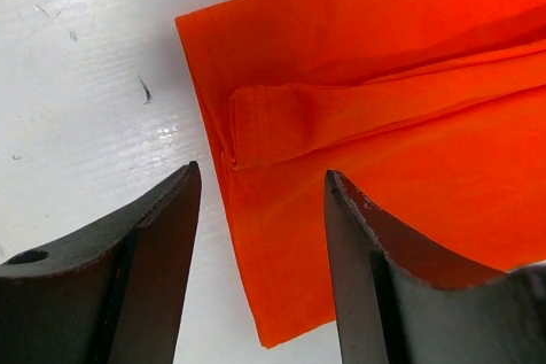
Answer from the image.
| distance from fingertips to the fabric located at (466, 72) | 14 centimetres |
